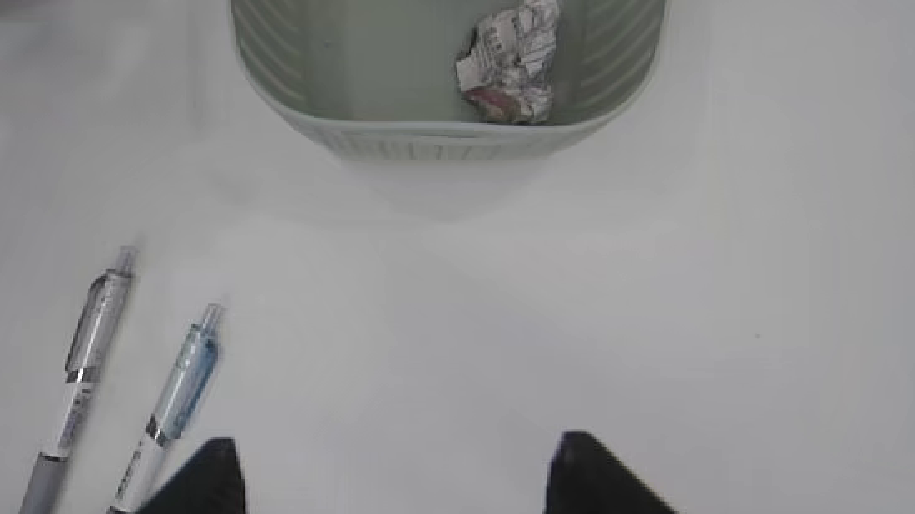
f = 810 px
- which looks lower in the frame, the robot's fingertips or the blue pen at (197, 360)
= the robot's fingertips
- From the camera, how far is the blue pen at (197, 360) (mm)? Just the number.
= 357
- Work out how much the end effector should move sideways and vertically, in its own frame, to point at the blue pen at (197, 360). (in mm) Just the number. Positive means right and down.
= [-81, 103]
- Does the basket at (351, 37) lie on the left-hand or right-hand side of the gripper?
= left
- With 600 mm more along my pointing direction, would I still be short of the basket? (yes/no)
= no
